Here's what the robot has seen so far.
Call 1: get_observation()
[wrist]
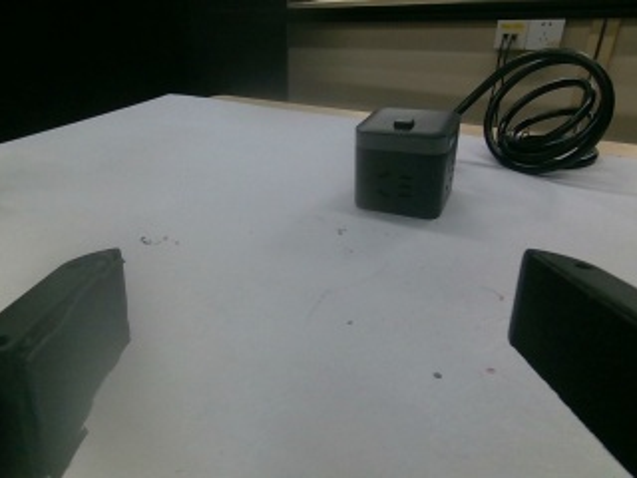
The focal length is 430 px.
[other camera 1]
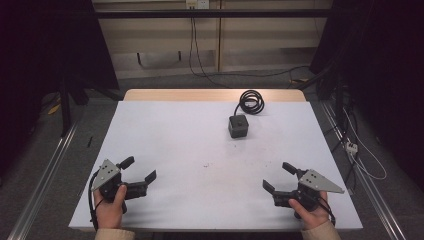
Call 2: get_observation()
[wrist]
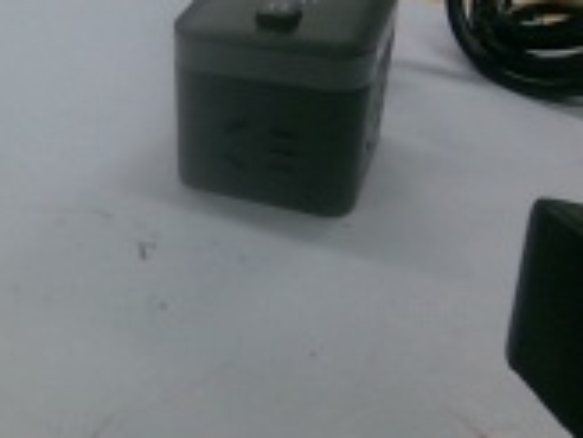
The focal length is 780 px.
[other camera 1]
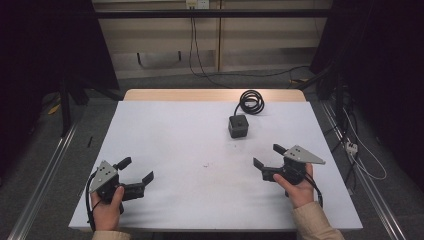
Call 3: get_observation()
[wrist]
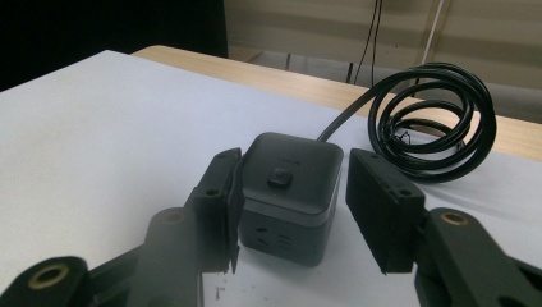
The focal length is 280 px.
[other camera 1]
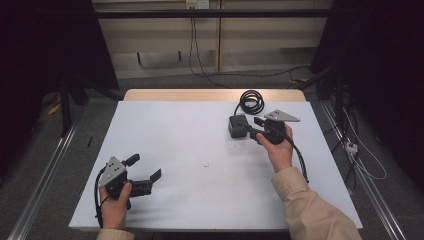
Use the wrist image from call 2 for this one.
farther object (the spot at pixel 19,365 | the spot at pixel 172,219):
The spot at pixel 172,219
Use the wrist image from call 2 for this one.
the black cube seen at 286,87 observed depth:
8.9 in
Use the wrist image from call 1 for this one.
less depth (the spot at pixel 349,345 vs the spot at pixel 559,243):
The spot at pixel 349,345
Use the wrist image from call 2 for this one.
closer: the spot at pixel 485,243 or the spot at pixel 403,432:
The spot at pixel 403,432
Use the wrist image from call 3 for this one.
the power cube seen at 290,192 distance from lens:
5.9 in
